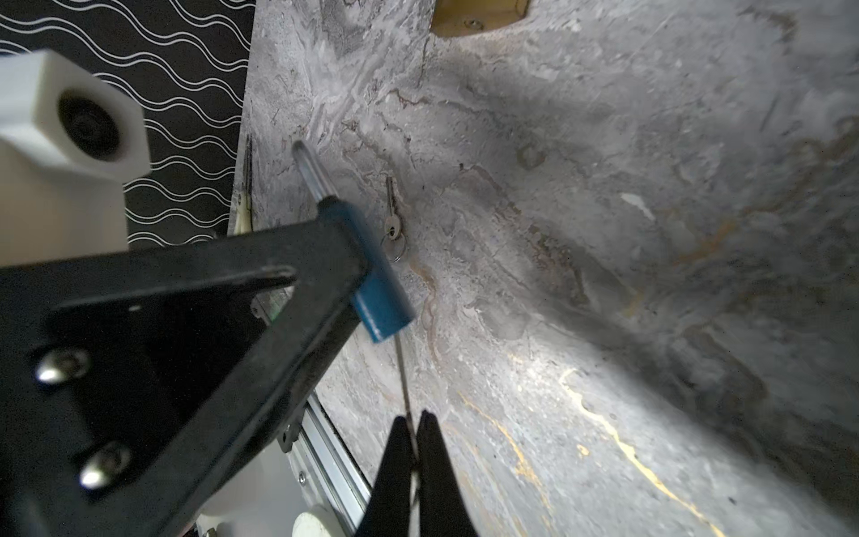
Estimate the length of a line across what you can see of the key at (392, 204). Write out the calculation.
True size: about 4.2 cm
Opposite edges: (392, 179), (392, 240)
Apparent size = 240 - 179 = 61 px
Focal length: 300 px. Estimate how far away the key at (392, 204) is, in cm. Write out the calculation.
Depth = focal length * true size / apparent size = 300 * 4.2 / 61 = 20.7 cm
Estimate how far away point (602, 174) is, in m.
0.126
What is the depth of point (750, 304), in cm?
9.7
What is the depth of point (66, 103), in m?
0.096
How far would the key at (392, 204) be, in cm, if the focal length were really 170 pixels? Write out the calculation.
Depth = focal length * true size / apparent size = 170 * 4.2 / 61 = 11.7 cm
